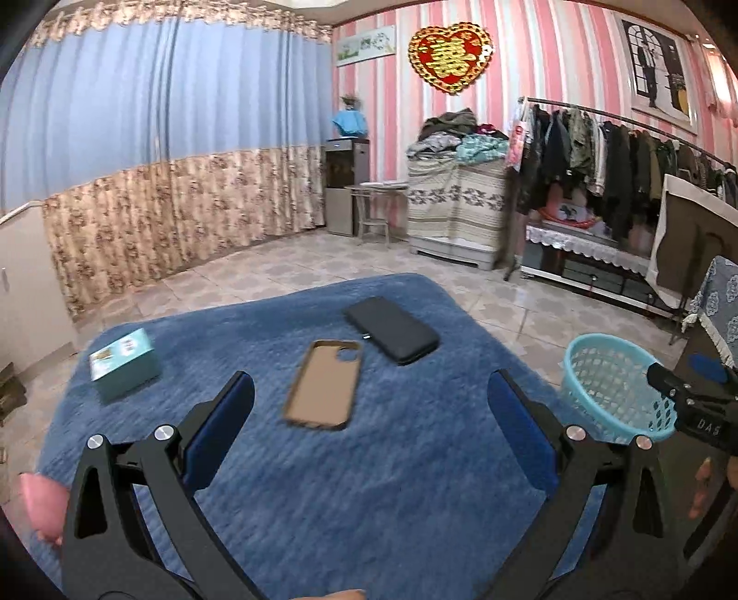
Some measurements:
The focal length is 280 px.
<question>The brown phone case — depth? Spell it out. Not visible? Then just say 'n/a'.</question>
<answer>Thirty-four centimetres.</answer>
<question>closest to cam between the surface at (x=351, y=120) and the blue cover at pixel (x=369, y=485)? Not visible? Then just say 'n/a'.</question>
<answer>The blue cover at pixel (x=369, y=485).</answer>
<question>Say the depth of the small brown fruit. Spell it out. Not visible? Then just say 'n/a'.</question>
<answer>n/a</answer>
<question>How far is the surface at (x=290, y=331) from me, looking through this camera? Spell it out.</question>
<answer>Forty-four centimetres.</answer>
